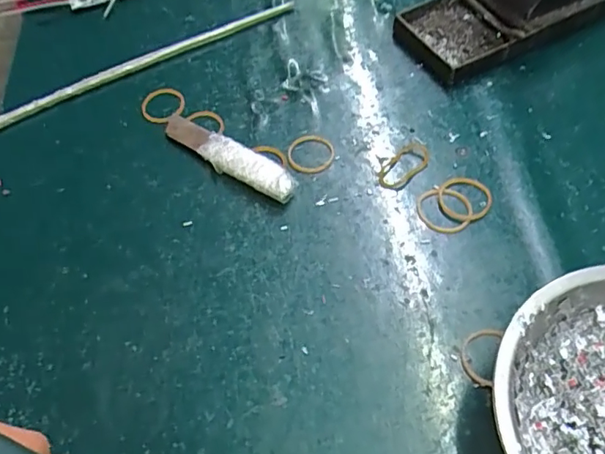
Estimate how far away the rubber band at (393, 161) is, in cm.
31.4
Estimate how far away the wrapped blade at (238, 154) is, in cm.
32.2
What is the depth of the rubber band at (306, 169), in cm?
31.9
